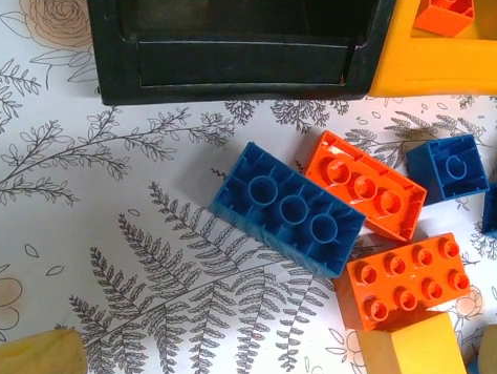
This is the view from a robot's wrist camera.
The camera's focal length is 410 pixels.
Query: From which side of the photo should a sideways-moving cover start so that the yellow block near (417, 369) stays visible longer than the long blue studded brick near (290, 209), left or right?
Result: Left.
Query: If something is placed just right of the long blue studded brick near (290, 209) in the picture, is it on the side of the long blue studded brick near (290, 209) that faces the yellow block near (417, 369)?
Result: Yes.
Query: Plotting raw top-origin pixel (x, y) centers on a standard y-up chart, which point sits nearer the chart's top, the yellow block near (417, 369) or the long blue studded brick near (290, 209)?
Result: The yellow block.
